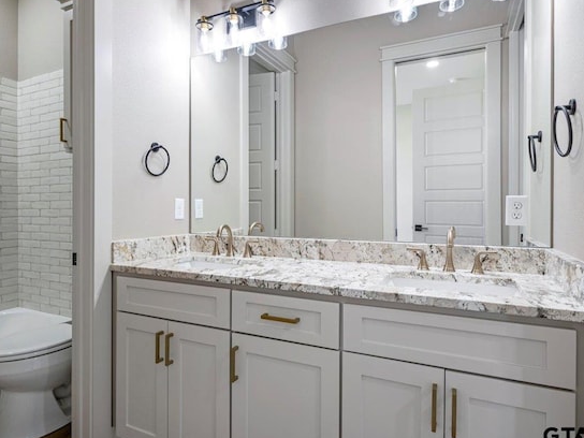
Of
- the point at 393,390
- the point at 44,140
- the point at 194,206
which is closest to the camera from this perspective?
the point at 393,390

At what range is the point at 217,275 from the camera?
141 centimetres

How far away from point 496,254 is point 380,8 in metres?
1.21

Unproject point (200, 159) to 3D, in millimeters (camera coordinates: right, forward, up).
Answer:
(-533, 2149, 346)

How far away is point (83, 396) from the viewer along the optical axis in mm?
1607

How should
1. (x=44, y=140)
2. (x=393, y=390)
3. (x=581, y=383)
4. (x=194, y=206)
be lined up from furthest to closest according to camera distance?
(x=44, y=140) > (x=194, y=206) > (x=393, y=390) > (x=581, y=383)

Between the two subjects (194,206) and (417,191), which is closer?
(417,191)

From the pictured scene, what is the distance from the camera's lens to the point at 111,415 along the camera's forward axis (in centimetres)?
168

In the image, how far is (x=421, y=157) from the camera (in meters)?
1.65

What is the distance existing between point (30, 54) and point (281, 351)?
115 inches

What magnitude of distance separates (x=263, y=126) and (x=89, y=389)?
150 centimetres

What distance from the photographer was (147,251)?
72.3 inches

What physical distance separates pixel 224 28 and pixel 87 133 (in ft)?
3.23

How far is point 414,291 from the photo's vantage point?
1.14 meters

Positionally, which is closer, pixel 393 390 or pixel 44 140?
pixel 393 390

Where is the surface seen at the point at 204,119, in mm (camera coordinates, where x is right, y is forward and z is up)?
(-511, 2159, 580)

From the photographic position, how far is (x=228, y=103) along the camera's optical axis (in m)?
2.14

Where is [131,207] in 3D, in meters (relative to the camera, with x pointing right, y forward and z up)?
(-0.77, 1.77, 0.05)

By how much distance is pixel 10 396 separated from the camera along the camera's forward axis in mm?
1835

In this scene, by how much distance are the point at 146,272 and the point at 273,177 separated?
82 cm

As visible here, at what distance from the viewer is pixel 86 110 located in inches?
62.0

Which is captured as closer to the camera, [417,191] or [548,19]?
[548,19]

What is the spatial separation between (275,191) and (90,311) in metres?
1.04
